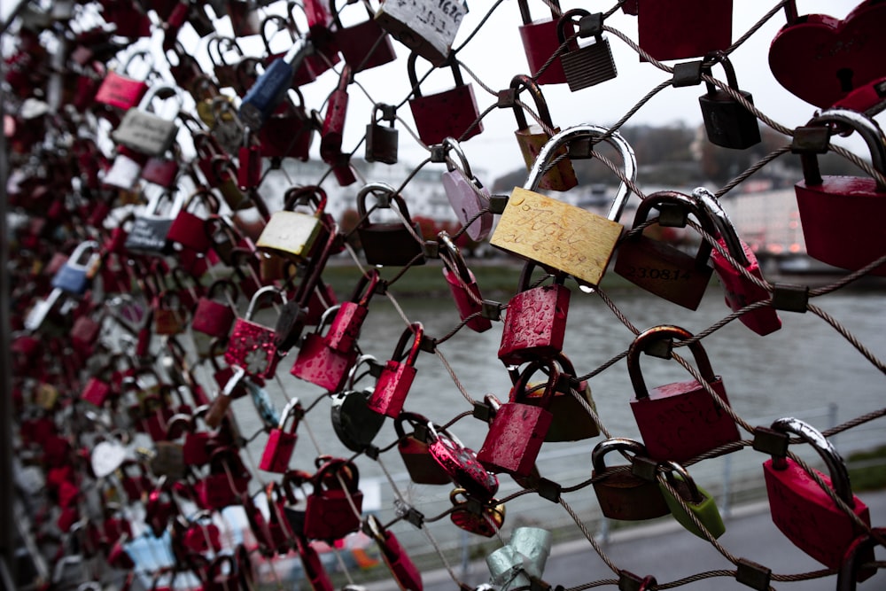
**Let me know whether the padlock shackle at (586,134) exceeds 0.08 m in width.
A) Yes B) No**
B

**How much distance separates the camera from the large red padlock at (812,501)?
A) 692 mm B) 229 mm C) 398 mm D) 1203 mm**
C

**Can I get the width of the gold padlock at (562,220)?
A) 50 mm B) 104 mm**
A

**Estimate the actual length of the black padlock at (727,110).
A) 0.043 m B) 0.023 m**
A

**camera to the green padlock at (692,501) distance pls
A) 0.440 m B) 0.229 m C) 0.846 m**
A

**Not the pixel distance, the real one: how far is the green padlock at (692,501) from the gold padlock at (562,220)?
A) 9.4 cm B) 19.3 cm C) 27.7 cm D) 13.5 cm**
D

